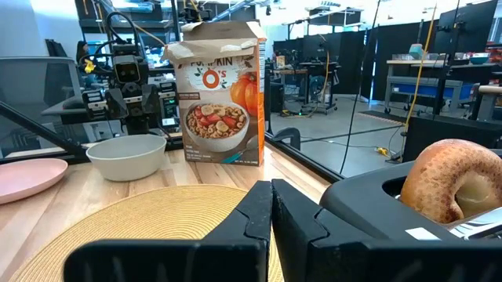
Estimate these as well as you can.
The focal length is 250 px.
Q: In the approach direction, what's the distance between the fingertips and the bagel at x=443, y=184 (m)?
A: 0.050
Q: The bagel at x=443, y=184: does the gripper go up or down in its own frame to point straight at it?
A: down
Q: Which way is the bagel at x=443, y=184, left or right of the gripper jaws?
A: right
